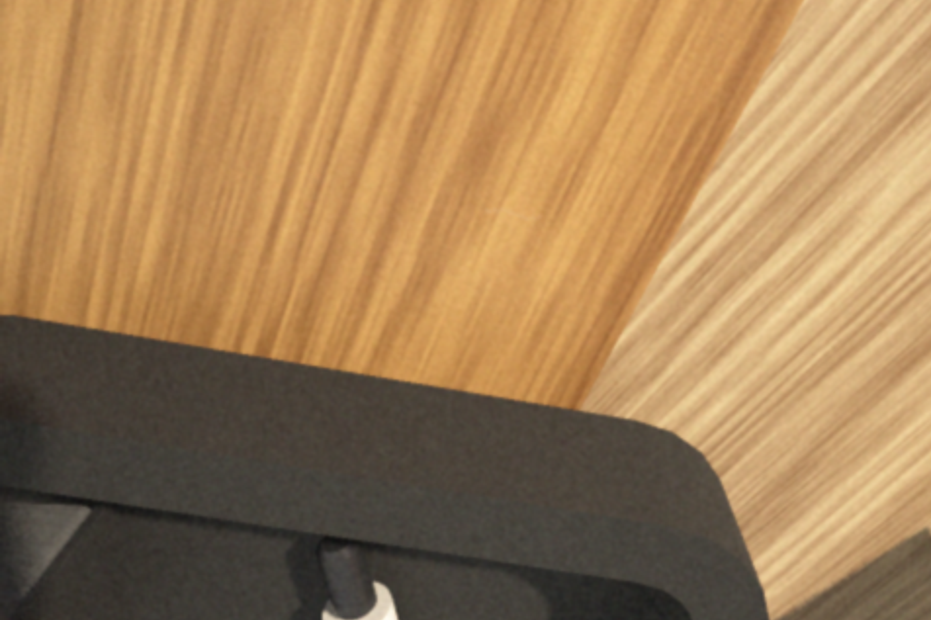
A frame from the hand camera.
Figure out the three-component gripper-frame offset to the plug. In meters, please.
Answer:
0.026 m left / 0.003 m down / 0.001 m back
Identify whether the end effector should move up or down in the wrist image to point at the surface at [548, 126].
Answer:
up
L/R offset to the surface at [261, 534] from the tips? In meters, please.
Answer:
0.039 m left
